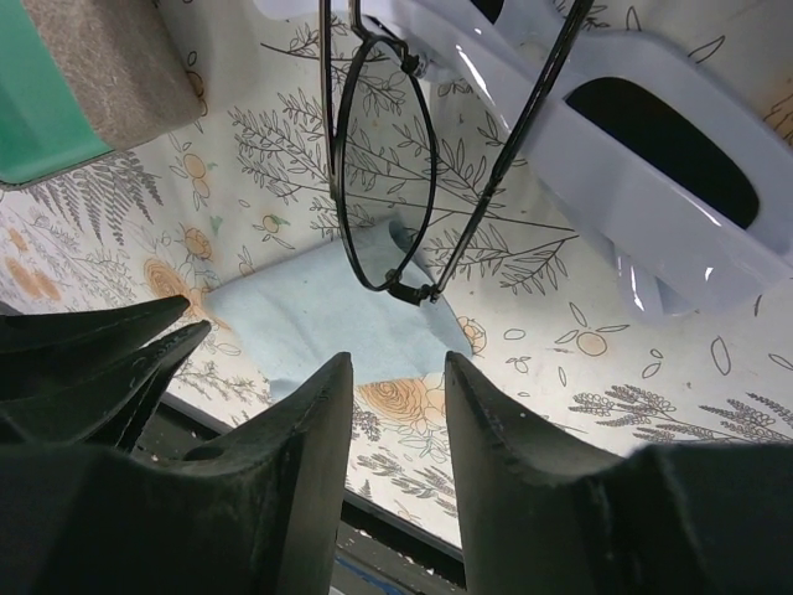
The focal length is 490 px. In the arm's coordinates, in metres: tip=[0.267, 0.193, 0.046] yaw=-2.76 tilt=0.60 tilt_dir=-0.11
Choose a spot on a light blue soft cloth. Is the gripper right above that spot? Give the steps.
Light blue soft cloth: pixel (301, 310)
Going straight down, the gripper lands at: (450, 305)
Gap right in the picture ~ -0.074 m
Gap up in the picture ~ -0.028 m
Picture right, in the arm's axes = (cos(yaw), sin(yaw)) = (cos(-2.76), sin(-2.76)) = (-0.928, -0.372)
Picture up, in the arm's axes = (-sin(yaw), cos(yaw)) = (0.372, -0.928)
Move = gap right * picture right + gap up * picture up = -0.074 * (-0.928, -0.372) + (-0.028) * (0.372, -0.928) = (0.058, 0.054) m
Goal = tip + move = (0.267, 0.193) + (0.058, 0.054) = (0.325, 0.247) m
Length of the move = sqrt(0.058**2 + 0.054**2) = 0.079 m
Lined up (within 0.02 m)? 0.079 >= 0.02, so no
